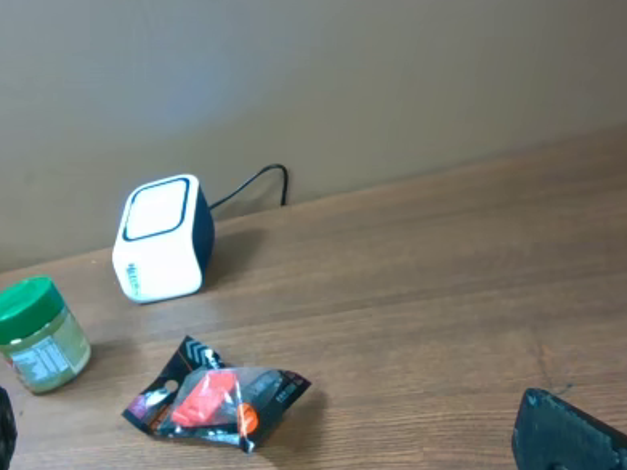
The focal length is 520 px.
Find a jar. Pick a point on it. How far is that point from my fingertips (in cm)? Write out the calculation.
Where the fingertips would meet: pixel (263, 412), depth: about 9.5 cm
Jar: pixel (39, 334), depth: about 43.1 cm
Forward = object depth - fingertip depth = 43.1 - 9.5 = 33.6 cm
Right of the fingertips: about -18.7 cm
Down from the fingertips: about 5.9 cm
Total distance = sqrt(forward^2 + right^2 + down^2) = sqrt(33.6^2 + (-18.7)^2 + 5.9^2) = 38.9 cm
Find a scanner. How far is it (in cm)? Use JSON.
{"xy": [162, 239], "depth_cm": 51.5}
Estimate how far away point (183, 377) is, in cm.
38.8
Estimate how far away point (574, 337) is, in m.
0.327
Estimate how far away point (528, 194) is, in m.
0.492
